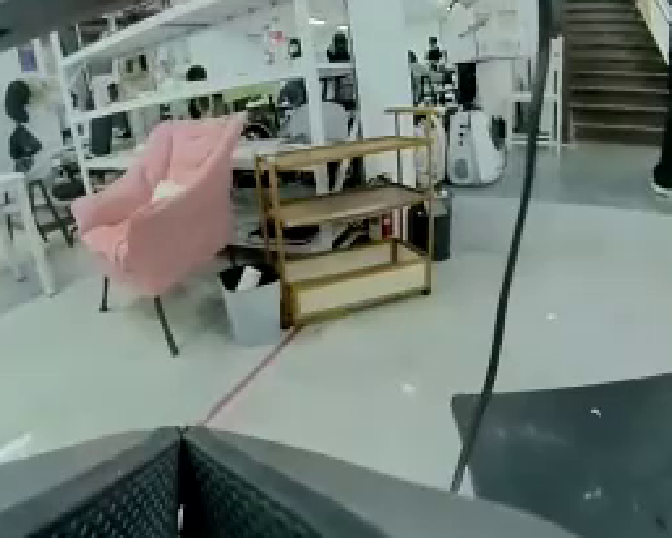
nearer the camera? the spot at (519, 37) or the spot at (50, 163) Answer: spot at (50, 163)
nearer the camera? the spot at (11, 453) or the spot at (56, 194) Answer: spot at (11, 453)
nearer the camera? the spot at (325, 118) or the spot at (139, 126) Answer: spot at (325, 118)
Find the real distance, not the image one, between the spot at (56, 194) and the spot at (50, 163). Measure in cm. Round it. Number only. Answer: 29
